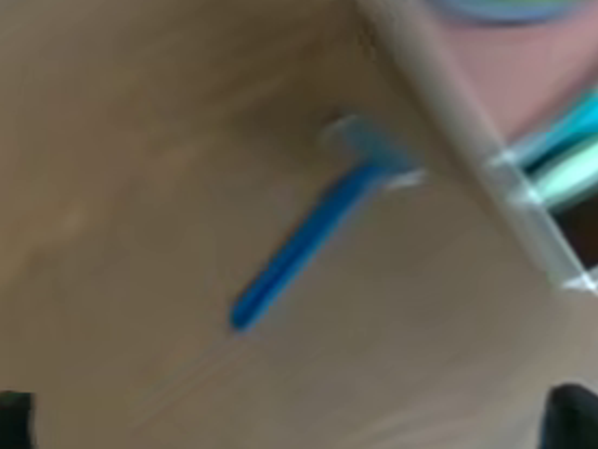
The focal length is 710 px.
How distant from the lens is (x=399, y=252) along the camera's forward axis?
33.1 cm

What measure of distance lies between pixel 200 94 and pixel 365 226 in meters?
0.112

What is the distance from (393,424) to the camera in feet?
1.064

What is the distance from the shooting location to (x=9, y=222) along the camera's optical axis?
0.385m

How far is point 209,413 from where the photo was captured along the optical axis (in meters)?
0.346

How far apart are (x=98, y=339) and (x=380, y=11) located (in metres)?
0.220

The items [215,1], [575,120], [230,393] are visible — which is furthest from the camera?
[215,1]

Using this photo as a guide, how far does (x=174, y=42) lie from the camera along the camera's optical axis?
14.63 inches

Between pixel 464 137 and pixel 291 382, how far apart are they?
0.141 m

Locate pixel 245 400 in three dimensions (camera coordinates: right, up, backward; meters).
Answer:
(-0.026, -0.083, -0.342)

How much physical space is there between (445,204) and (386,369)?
80 mm

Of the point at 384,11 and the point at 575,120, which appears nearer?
the point at 575,120

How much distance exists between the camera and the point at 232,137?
0.358m

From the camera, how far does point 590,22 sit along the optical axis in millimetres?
319

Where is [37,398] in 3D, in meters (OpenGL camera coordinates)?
(-0.137, -0.091, -0.370)

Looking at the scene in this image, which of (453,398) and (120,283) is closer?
(453,398)

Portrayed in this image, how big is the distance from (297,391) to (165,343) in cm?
7.1

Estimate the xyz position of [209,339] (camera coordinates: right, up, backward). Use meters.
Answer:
(-0.045, -0.056, -0.350)

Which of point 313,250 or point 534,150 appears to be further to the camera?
point 313,250

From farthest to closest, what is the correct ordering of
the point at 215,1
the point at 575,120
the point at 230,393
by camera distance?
the point at 215,1 > the point at 230,393 > the point at 575,120

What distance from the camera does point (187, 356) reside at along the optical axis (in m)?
0.352

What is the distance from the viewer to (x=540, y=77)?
0.322 metres

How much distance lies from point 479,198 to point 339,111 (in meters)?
0.079
